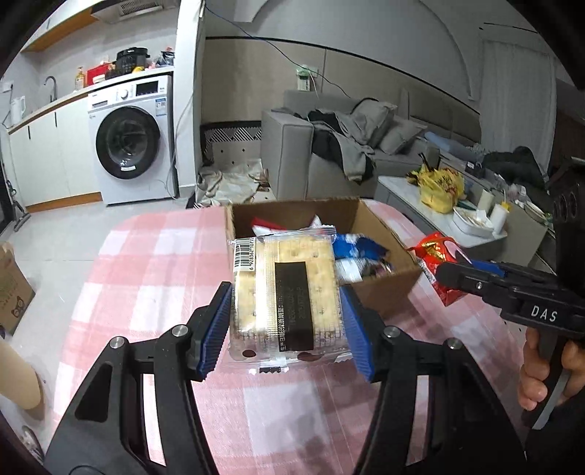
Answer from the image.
estimated 3D distance, the cardboard box @ <380, 292> to the point at <337, 218> - 18.7 cm
the pink checked tablecloth @ <146, 256> distance from viewpoint - 43.3 cm
the washing machine @ <128, 143> distance from lens - 144.3 cm
estimated depth of the grey sofa @ <287, 149> - 147.0 cm
the point at <276, 93> z-depth - 206.8 cm
